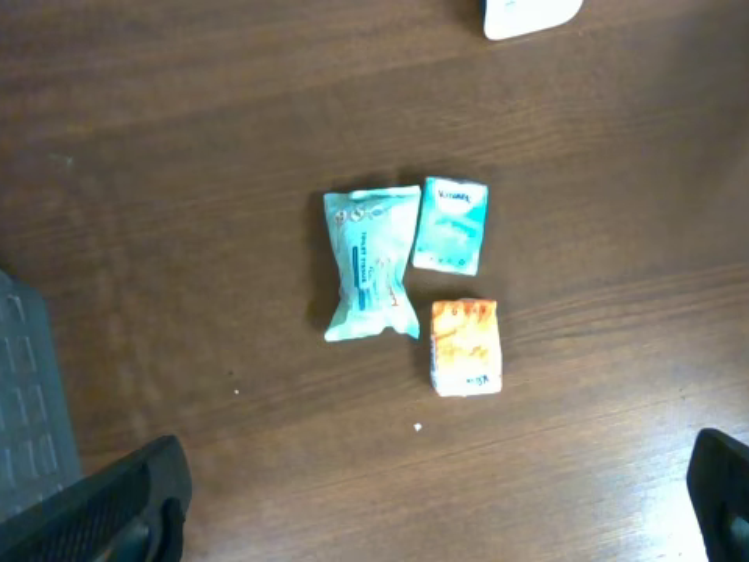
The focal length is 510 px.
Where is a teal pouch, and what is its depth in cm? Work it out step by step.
Location: (453, 213)
Edge pixels: (444, 270), (458, 182)
Apparent span = √((458 − 444)² + (270 − 182)²) = 89 px
Actual span ≈ 7.3 cm
Depth = focal length × actual span / apparent span = 510 × 7.3 / 89 = 41.8 cm
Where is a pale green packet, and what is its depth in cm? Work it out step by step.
Location: (370, 216)
Edge pixels: (372, 191), (372, 334)
Apparent span = 334 − 191 = 143 px
Actual span ≈ 11.5 cm
Depth = focal length × actual span / apparent span = 510 × 11.5 / 143 = 41.0 cm
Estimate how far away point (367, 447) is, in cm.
42.1
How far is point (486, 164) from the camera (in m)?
0.447
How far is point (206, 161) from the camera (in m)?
0.431
